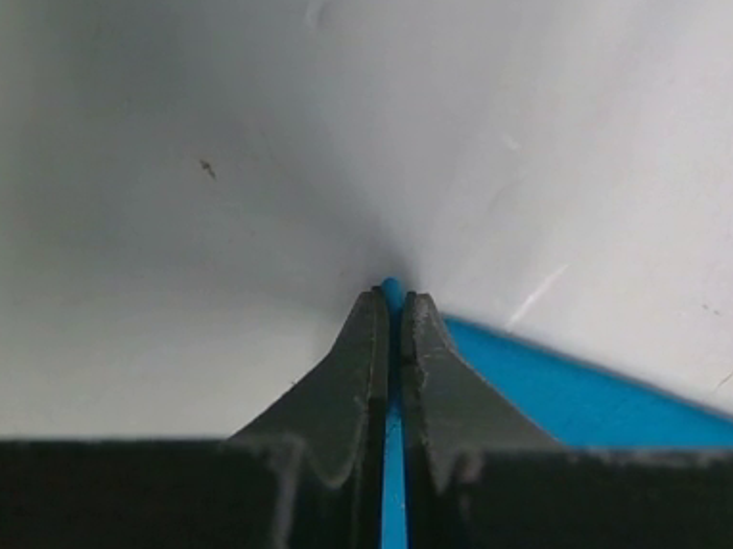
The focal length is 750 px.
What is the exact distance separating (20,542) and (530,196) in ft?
0.41

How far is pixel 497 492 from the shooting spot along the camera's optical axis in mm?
34

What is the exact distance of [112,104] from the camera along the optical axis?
130 mm

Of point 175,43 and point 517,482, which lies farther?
point 175,43

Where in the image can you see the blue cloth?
[400, 523]

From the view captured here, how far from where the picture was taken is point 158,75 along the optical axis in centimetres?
12.8

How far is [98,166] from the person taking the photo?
0.13 metres

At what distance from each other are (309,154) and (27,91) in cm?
4.9

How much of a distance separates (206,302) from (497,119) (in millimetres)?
66

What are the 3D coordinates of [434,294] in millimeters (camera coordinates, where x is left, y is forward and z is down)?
(-14, 153, 4)

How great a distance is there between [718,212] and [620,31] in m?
0.04

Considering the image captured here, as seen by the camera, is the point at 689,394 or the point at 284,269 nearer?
the point at 284,269

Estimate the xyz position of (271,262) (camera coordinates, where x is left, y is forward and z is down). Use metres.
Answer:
(0.018, 0.146, -0.003)

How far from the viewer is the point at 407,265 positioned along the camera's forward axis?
14.9 centimetres

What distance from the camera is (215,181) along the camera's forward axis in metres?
0.14

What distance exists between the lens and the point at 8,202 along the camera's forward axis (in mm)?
136

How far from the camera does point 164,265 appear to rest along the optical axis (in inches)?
5.67
